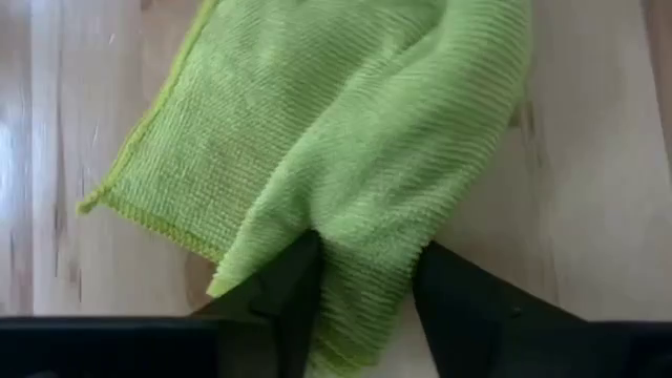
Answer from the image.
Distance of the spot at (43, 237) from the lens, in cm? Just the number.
10.0
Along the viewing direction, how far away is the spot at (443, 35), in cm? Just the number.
9.2
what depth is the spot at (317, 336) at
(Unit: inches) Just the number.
3.7
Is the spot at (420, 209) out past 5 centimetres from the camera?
yes
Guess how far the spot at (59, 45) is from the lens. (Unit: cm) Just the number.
10.1
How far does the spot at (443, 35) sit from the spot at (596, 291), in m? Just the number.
0.081
